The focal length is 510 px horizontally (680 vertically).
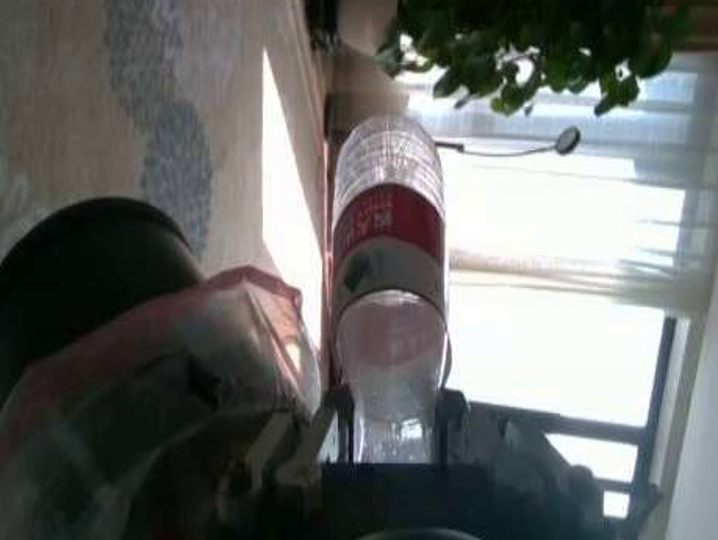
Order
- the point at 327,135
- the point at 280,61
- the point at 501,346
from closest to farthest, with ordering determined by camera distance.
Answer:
the point at 280,61, the point at 327,135, the point at 501,346

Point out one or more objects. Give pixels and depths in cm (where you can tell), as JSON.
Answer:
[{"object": "bottle", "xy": [387, 263]}, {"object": "trash bin", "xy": [78, 287], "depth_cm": 48.2}]

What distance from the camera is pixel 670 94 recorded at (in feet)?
9.467

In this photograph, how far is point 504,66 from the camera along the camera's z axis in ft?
7.747

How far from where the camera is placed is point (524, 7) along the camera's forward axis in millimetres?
2137

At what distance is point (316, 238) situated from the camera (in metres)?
2.897

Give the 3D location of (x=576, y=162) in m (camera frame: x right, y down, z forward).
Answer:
(1.313, -0.490, 3.034)

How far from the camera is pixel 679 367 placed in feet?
10.867

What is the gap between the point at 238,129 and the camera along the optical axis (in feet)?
5.307

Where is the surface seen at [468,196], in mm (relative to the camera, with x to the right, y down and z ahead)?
(680, -344, 3147)

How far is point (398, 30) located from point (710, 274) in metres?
2.302

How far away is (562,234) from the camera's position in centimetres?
313.7

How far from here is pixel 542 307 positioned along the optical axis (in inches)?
137.41

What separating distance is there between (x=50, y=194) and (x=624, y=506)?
3.896 meters

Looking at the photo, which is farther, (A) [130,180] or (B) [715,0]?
(B) [715,0]

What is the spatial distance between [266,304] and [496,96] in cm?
237.6

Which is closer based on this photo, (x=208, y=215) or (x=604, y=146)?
(x=208, y=215)

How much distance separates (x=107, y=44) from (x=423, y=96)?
231.2cm
